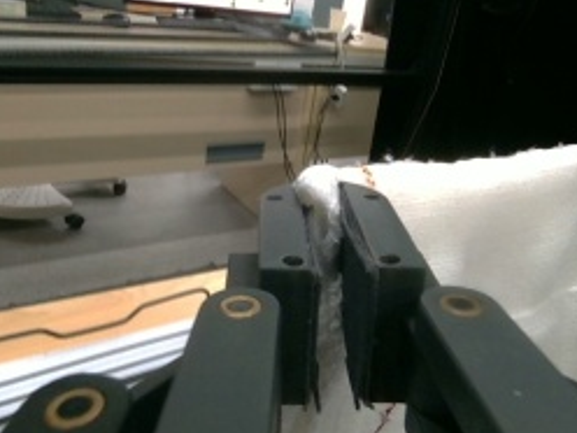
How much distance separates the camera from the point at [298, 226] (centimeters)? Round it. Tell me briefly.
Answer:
About 9 cm.
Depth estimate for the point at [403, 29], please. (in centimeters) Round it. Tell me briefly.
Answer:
Around 146 cm.
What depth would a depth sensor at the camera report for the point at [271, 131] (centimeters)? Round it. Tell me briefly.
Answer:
170 cm.
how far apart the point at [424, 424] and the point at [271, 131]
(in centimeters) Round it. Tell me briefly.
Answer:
Close to 166 cm.
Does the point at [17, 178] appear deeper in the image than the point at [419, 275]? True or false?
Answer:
true
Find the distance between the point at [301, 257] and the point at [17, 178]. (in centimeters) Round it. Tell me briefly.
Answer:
Roughly 143 cm in a straight line.
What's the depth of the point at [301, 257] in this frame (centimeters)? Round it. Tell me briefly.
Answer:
Somewhere near 8 cm.
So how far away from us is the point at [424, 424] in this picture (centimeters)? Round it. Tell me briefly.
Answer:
Approximately 7 cm.
